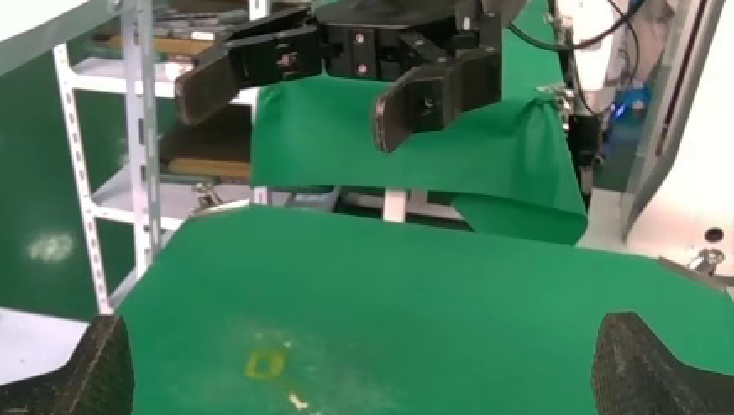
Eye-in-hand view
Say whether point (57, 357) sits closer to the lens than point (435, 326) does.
No
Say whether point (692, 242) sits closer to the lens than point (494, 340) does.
No
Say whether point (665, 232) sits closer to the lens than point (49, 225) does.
Yes
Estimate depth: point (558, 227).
The depth is 1.55 m.
